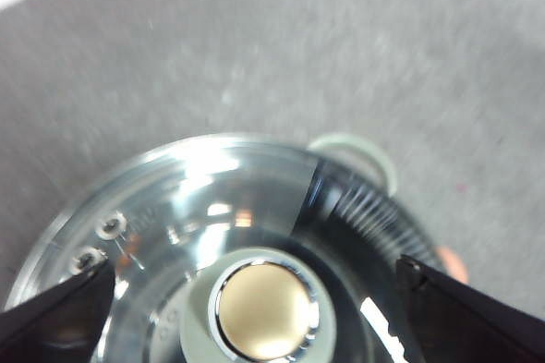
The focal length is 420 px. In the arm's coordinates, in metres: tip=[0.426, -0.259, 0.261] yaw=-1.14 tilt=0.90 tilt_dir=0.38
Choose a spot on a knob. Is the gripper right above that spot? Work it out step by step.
Knob: pixel (263, 313)
Going straight down, the gripper lands at: (249, 310)
Error right in the picture ≈ 0.005 m
Error up in the picture ≈ 0.000 m
Picture right, in the arm's axes = (cos(yaw), sin(yaw)) = (cos(-1.14), sin(-1.14)) = (0.418, -0.909)
Picture up, in the arm's axes = (-sin(yaw), cos(yaw)) = (0.909, 0.418)
Move = error right × picture right + error up × picture up = 0.005 × (0.418, -0.909) + 0.000 × (0.909, 0.418) = (0.002, -0.005) m
Goal = tip + move = (0.426, -0.259) + (0.002, -0.005) = (0.428, -0.264) m
Length of the move = √(0.002² + (-0.005)²) = 0.005 m
Lined up (within 0.02 m)? 0.005 < 0.02, so yes
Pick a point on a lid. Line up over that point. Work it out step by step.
Lid: pixel (231, 176)
Going straight down, the gripper lands at: (249, 310)
Error right in the picture ≈ -0.009 m
Error up in the picture ≈ 0.104 m
Picture right, in the arm's axes = (cos(yaw), sin(yaw)) = (cos(-1.14), sin(-1.14)) = (0.418, -0.909)
Picture up, in the arm's axes = (-sin(yaw), cos(yaw)) = (0.909, 0.418)
Move = error right × picture right + error up × picture up = -0.009 × (0.418, -0.909) + 0.104 × (0.909, 0.418) = (0.091, 0.052) m
Goal = tip + move = (0.426, -0.259) + (0.091, 0.052) = (0.517, -0.207) m
Length of the move = √(0.091² + 0.052²) = 0.105 m
Lined up before the move (within 0.02 m)? 0.105 ≥ 0.02, so no
